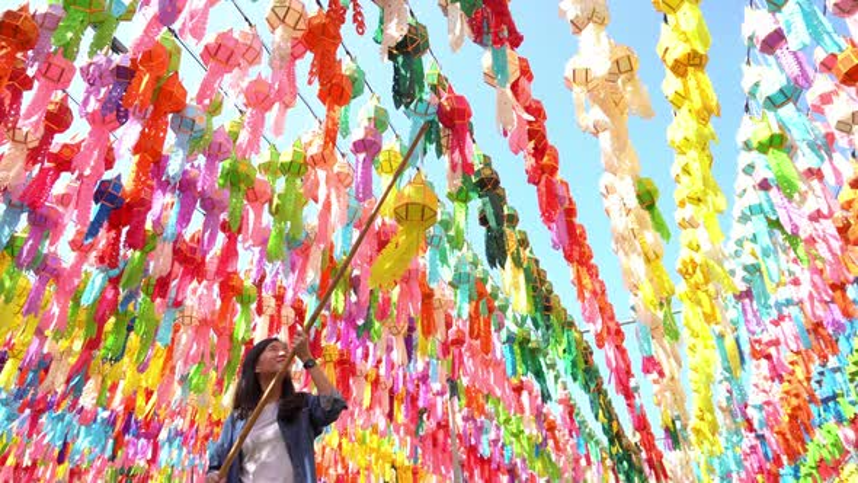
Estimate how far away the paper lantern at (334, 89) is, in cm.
282.0
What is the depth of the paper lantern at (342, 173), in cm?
406.6
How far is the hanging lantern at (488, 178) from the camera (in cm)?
377.5
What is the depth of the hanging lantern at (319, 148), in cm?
368.7
